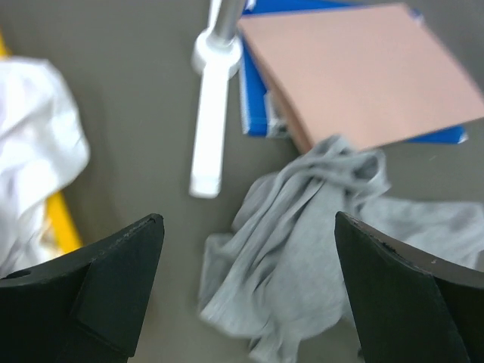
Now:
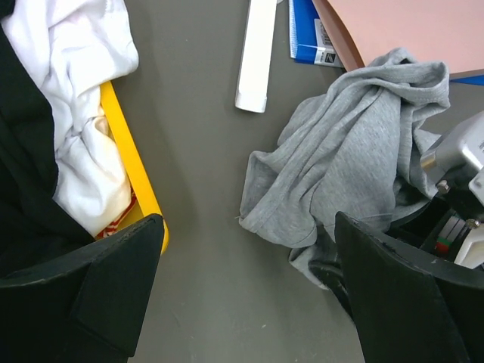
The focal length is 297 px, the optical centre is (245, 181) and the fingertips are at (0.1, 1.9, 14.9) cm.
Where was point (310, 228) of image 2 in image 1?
[266, 319]
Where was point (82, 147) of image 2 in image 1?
[26, 261]
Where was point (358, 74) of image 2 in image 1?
[302, 164]
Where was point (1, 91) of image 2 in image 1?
out of view
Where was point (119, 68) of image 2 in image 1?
[63, 177]
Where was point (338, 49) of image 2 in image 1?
[289, 123]
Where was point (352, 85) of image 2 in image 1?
[297, 174]
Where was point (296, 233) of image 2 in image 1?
[253, 323]
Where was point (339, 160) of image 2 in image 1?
[288, 253]
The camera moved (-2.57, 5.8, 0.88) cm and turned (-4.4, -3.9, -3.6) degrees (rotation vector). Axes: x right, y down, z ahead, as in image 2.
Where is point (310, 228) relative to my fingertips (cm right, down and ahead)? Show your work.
Match in image 1: (266, 319)
Lens distortion: small
Without the rotation = (266, 319) rotated by (4.4, 3.9, 3.6) degrees = (278, 295)
Disparity in y = 295 - 228 = 67 px
Pixels from centre = 295 - 181 = 114 px
Depth = (focal length * move down - pixels from centre * move ahead) / disparity = (297 * 5.8 - 114 * 0.88) / 67 = (1722.6 - 100.32) / 67 = 1622.28 / 67 = 24.2 cm
Right of the camera = (x - centre x) * depth / focal length = (310 - 245) * 24.2 / 297 = 5.3 cm
Down from the camera = (y - centre y) * depth / focal length = (228 - 181) * 24.2 / 297 = 3.8 cm
Offset = (right, down, depth) - fingertips = (5.3, 3.8, 24.2) - (0.1, 1.9, 14.9) = (5.2, 1.9, 9.3) cm
Would closing now pinch that exact spot? no
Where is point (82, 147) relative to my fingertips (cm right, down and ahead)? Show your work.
Match in image 1: (26, 261)
Lens distortion: small
Without the rotation = (26, 261) rotated by (4.4, 3.9, 3.6) degrees = (55, 222)
Disparity in y = 222 - 147 = 75 px
Pixels from centre = 222 - 181 = 41 px
Depth = (focal length * move down - pixels from centre * move ahead) / disparity = (297 * 5.8 - 41 * 0.88) / 75 = (1722.6 - 36.08) / 75 = 1686.52 / 75 = 22.5 cm
Right of the camera: about -12.6 cm
Down from the camera: about -2.7 cm
Offset = (right, down, depth) - fingertips = (-12.6, -2.7, 22.5) - (0.1, 1.9, 14.9) = (-12.7, -4.6, 7.6) cm
Would closing now pinch that exact spot? no
